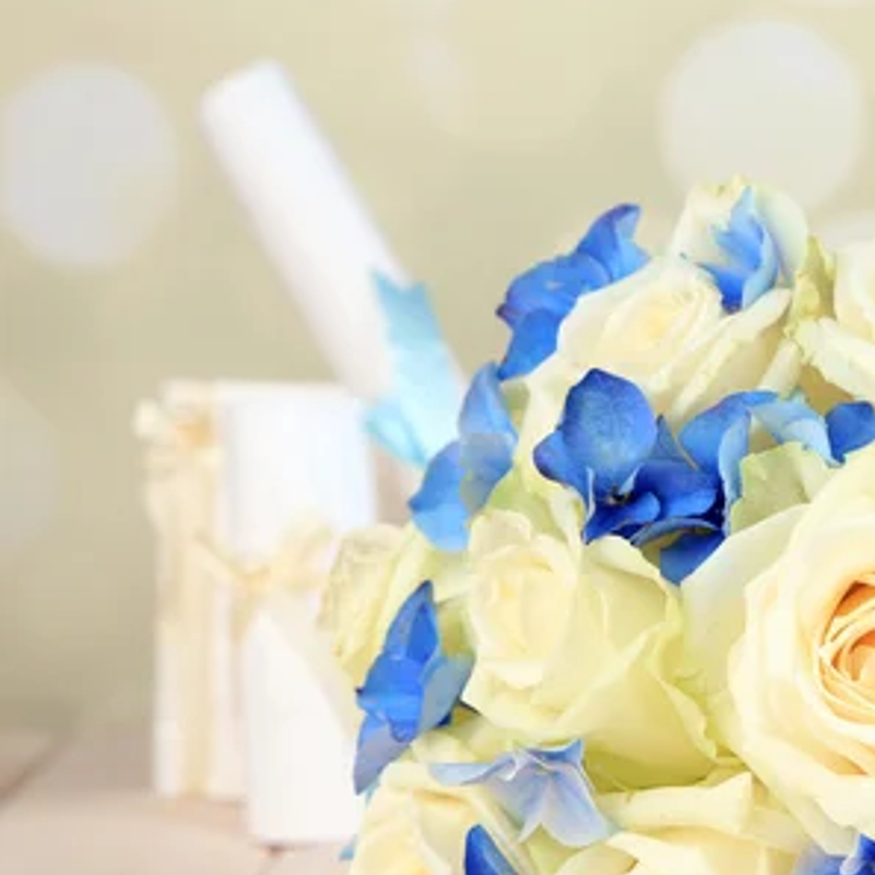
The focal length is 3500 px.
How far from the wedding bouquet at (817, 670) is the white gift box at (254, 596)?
335 mm
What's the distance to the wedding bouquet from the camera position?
699 mm
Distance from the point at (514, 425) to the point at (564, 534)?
50 mm
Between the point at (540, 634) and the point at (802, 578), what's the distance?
64 mm
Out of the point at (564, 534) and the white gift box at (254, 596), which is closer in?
The point at (564, 534)
